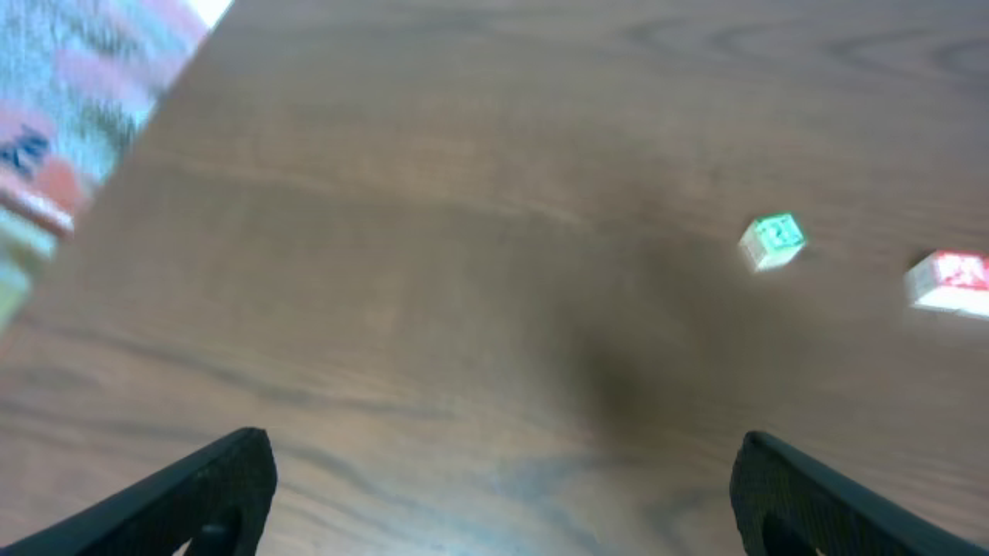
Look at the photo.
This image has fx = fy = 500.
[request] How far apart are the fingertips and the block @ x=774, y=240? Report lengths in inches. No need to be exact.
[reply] 14
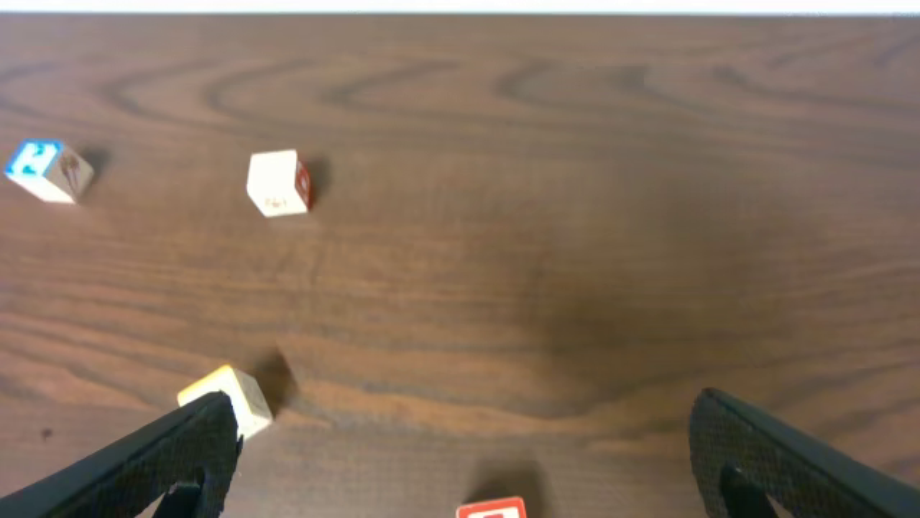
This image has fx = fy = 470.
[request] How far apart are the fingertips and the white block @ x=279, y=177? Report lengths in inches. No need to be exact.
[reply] 10
